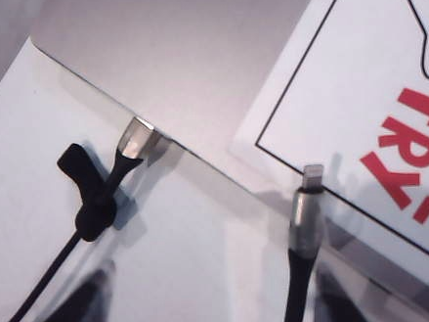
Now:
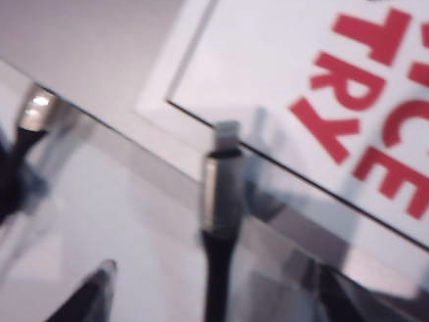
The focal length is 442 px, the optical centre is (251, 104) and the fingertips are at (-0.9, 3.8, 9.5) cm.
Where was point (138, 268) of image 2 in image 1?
[214, 281]
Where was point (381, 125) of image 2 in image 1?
out of view
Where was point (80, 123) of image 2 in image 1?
[169, 154]
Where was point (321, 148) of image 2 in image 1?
[386, 194]
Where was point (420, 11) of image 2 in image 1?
out of view
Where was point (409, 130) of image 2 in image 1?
out of view
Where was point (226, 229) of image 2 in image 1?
[311, 251]
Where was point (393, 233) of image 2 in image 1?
out of view
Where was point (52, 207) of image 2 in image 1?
[139, 225]
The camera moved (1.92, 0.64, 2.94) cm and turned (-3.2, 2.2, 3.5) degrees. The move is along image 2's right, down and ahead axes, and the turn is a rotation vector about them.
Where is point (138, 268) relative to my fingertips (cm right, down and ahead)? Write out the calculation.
Match in image 1: (214, 281)
Lens distortion: small
Without the rotation = (214, 281) rotated by (3.2, -2.2, -3.5) degrees = (208, 256)
Disparity in x = 208 - 138 = 70 px
Pixels from centre = 208 - 251 = -43 px
Depth = (focal length * move right - pixels from centre * move ahead) / disparity = (442 * 1.92 - (-43) * 2.94) / 70 = (848.64 - (-126.42)) / 70 = 975.06 / 70 = 13.9 cm
Right of the camera = (x - centre x) * depth / focal length = (138 - 251) * 13.9 / 442 = -3.6 cm
Down from the camera = (y - centre y) * depth / focal length = (268 - 104) * 13.9 / 442 = 5.2 cm
Offset = (right, down, depth) - fingertips = (-3.6, 5.2, 13.9) - (-0.9, 3.8, 9.5) = (-2.7, 1.4, 4.4) cm
Between the fingers? no
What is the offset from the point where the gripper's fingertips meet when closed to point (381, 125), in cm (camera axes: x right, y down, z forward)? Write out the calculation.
Match in image 1: out of view, so can't triangulate
Depth by eye ≈ 9.6 cm
Right of the camera = (x - centre x) * depth / focal length = (381 - 251) * 9.6 / 442 = 2.8 cm
Down from the camera = (y - centre y) * depth / focal length = (125 - 104) * 9.6 / 442 = 0.5 cm
Offset = (right, down, depth) - fingertips = (2.8, 0.5, 9.6) - (-0.9, 3.8, 9.5) = (3.7, -3.3, 0.1) cm
Between the fingers? no
